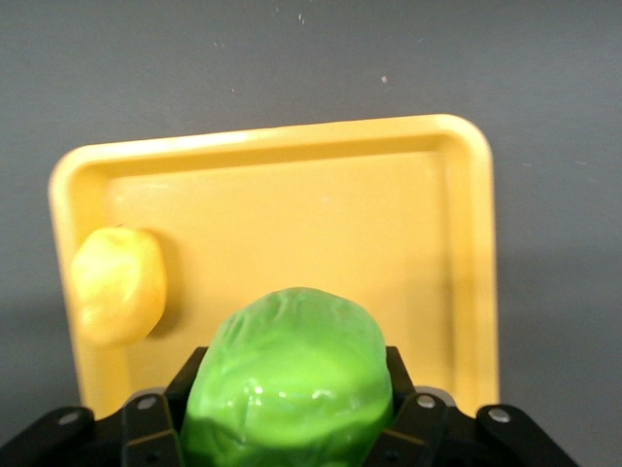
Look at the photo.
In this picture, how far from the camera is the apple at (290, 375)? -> 10.7cm from the camera.
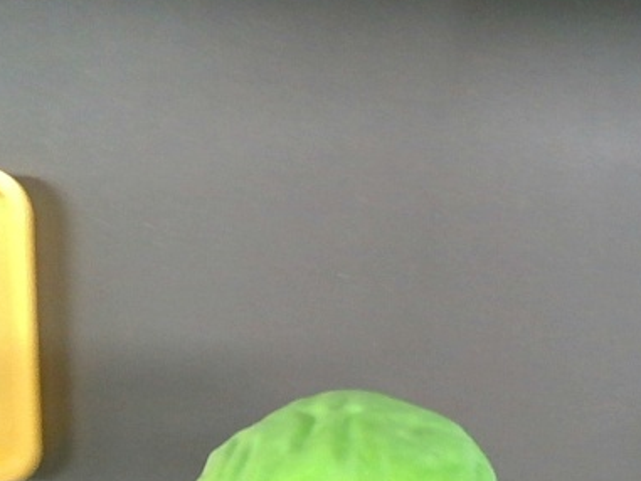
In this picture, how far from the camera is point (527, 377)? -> 51.5cm from the camera.
